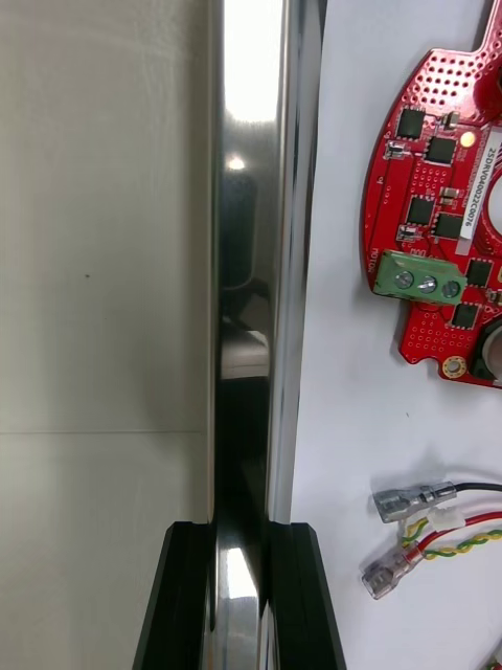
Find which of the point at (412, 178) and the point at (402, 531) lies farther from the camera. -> When the point at (412, 178) and the point at (402, 531) are compared by camera distance, the farther is the point at (402, 531).
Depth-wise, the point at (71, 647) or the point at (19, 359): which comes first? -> The nearer to the camera, of the point at (71, 647) and the point at (19, 359), is the point at (19, 359).
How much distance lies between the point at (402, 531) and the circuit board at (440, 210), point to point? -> The 3D distance between the point at (402, 531) and the circuit board at (440, 210) comes to 10.8 cm.
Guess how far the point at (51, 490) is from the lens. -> The point at (51, 490) lies at roughly 12.2 cm from the camera.
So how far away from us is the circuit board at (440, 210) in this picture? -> Relative to the camera, the circuit board at (440, 210) sits at a depth of 10.4 cm.
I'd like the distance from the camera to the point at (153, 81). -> From the lens, the point at (153, 81) is about 9.2 cm away.
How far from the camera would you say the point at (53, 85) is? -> Measured from the camera, the point at (53, 85) is 9.1 cm away.
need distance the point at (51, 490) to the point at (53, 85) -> The 3D distance between the point at (51, 490) and the point at (53, 85) comes to 10.8 cm.
